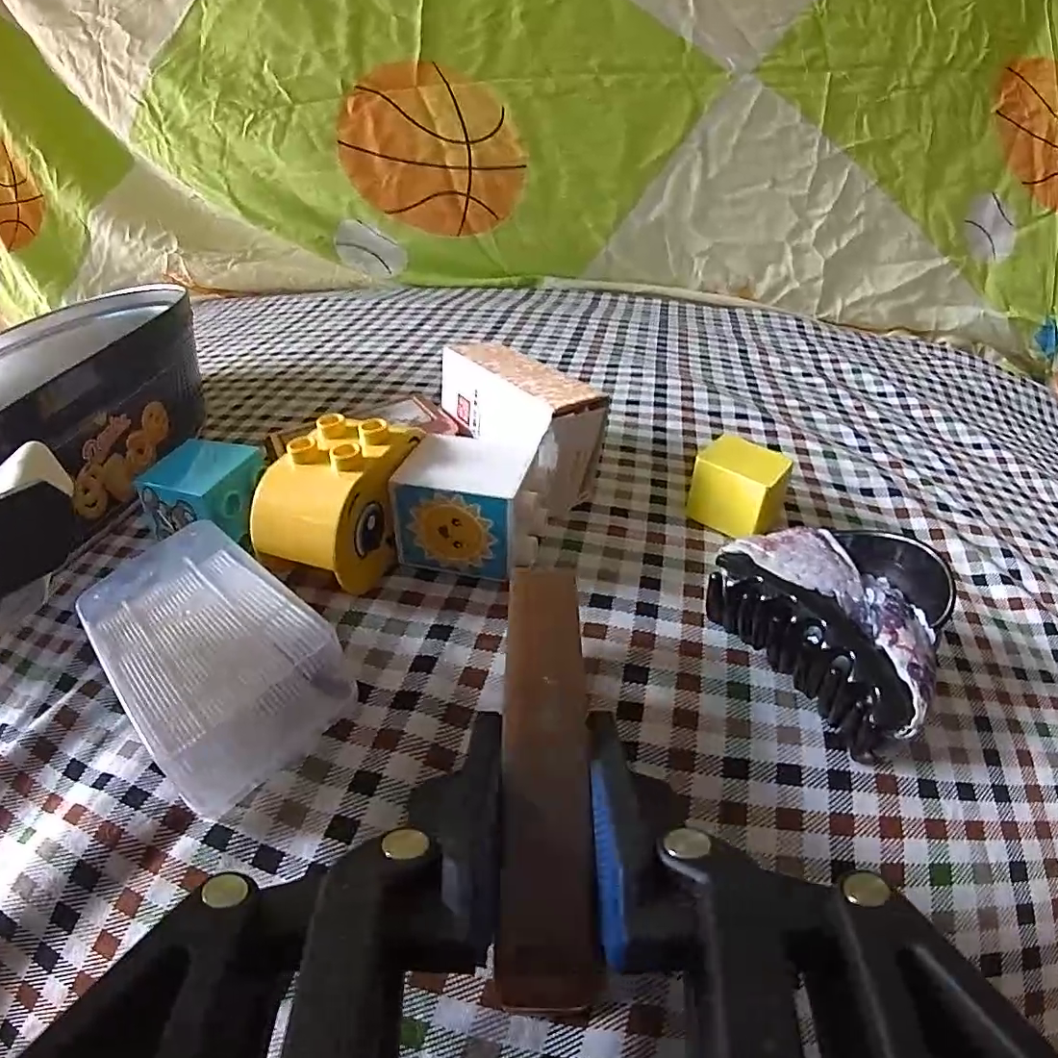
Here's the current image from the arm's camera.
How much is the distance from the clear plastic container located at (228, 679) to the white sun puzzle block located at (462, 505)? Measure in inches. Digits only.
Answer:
3.2
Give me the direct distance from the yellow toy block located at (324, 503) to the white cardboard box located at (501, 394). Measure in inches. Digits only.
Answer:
3.2
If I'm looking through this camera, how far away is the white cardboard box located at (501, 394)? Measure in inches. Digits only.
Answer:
8.0
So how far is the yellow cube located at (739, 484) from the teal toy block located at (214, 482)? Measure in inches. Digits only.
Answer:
6.8
